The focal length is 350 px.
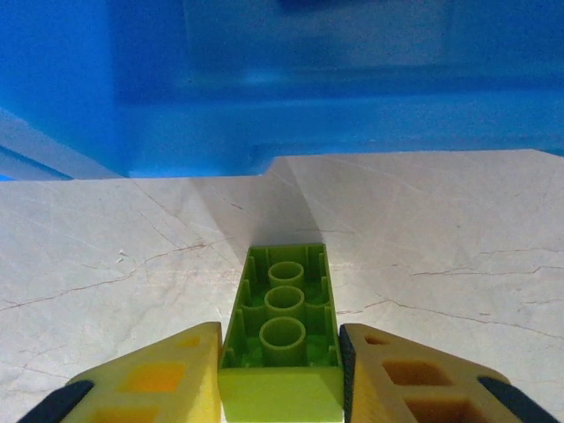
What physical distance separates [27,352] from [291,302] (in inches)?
5.96

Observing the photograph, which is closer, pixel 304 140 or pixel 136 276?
pixel 304 140

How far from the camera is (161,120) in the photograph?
7.0 centimetres

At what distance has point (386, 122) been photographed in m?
0.07

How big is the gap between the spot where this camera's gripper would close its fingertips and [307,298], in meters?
0.02

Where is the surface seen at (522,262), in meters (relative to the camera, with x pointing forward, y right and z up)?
(0.139, 0.099, -0.020)

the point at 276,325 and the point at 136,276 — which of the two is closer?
the point at 276,325

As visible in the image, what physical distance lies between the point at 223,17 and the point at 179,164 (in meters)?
0.06

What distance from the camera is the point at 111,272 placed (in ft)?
0.50

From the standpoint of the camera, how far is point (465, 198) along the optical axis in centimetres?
13.1

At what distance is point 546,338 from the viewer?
15.2 cm

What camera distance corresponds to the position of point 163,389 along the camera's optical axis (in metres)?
0.07

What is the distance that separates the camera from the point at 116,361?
0.229 ft

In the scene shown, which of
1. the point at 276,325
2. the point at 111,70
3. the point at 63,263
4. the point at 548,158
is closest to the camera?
the point at 111,70

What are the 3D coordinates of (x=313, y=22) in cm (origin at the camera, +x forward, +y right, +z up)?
(10.8, 1.1, 6.0)

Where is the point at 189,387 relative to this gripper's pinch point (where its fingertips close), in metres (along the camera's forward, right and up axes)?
(-0.032, -0.017, 0.004)

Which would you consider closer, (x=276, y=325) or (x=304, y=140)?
(x=304, y=140)

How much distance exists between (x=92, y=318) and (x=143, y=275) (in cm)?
3.7

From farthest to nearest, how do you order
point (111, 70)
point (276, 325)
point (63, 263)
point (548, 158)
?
point (63, 263) → point (548, 158) → point (276, 325) → point (111, 70)

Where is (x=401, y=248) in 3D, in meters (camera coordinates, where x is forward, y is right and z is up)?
(0.140, 0.050, -0.014)

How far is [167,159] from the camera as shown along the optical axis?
0.07 m

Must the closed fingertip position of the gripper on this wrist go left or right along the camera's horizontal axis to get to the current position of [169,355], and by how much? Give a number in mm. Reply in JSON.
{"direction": "left", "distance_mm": 24}

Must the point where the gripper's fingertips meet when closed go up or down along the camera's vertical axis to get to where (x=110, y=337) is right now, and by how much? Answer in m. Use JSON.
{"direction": "down", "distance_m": 0.025}

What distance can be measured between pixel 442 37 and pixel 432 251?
7.8 centimetres

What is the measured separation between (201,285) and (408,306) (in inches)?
3.57

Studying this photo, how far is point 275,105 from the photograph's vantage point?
0.225 feet
